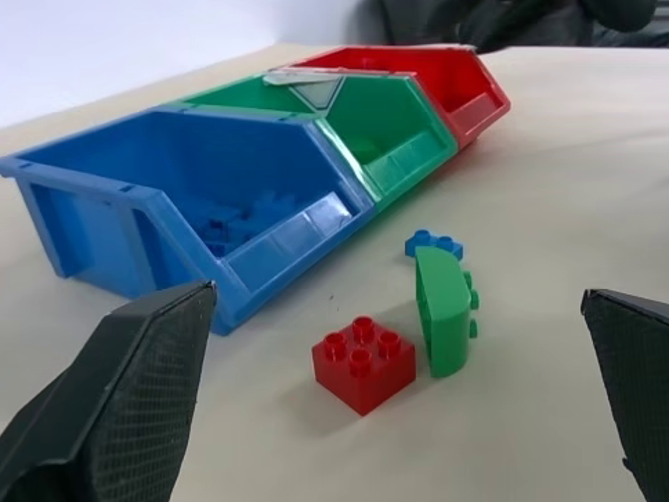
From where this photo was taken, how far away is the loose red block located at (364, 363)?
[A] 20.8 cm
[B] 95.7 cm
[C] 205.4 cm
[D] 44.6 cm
A
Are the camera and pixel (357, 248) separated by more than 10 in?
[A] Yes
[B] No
A
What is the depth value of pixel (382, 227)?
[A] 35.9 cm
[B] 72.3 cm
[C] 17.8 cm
A
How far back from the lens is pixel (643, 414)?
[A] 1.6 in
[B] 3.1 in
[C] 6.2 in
B
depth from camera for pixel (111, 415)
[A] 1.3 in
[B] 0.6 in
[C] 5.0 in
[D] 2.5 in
D
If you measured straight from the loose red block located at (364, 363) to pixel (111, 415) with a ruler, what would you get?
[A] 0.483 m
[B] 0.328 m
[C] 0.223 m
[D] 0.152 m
D
